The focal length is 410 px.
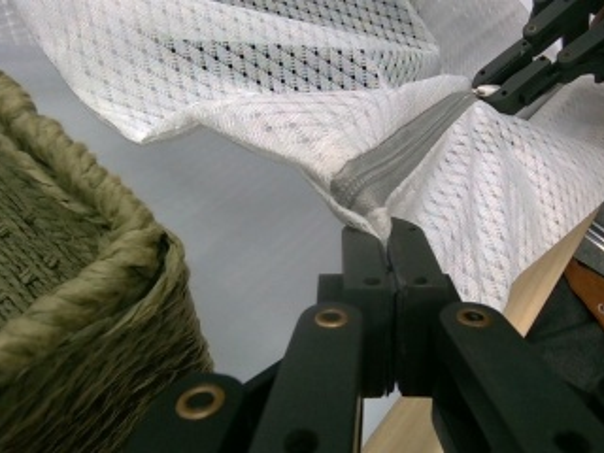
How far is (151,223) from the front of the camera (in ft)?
0.213

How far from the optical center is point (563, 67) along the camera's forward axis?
20.8cm

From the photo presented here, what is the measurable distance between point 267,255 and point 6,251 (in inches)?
4.28

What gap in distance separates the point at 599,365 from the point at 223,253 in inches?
11.30

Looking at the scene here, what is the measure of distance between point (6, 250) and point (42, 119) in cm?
13.7

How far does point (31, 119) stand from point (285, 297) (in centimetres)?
13.7

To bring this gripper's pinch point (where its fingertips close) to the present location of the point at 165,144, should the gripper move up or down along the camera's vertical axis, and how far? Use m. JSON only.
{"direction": "up", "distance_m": 0.052}

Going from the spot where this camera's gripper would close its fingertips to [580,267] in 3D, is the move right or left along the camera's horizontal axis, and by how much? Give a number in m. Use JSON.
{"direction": "right", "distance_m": 0.229}

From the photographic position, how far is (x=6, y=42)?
25.8 centimetres

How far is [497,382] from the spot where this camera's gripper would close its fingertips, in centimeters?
5.9

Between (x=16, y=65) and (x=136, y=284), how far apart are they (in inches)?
10.11

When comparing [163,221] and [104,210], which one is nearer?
[104,210]

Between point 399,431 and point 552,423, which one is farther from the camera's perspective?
point 399,431

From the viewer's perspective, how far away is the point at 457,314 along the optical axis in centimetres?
7.2

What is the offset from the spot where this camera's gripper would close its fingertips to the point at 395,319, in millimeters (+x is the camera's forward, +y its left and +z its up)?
(-27, 1, -13)

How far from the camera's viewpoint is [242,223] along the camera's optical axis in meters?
0.213

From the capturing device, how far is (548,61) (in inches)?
8.36

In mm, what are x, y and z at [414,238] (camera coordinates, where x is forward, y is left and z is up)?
(113, -32, -3)

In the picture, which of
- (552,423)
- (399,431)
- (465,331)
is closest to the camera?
(552,423)

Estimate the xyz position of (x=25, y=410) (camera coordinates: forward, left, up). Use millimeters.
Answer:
(64, 41, -27)

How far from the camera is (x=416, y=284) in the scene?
0.083m

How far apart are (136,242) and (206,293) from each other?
0.132 m

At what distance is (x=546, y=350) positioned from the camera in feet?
0.959

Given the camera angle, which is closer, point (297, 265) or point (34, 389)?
point (34, 389)

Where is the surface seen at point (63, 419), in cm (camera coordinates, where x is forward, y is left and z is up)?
(7.5, 4.1, -3.4)

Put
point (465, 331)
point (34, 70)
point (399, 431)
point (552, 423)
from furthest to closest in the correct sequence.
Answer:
point (34, 70)
point (399, 431)
point (465, 331)
point (552, 423)

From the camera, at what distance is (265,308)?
0.189 m
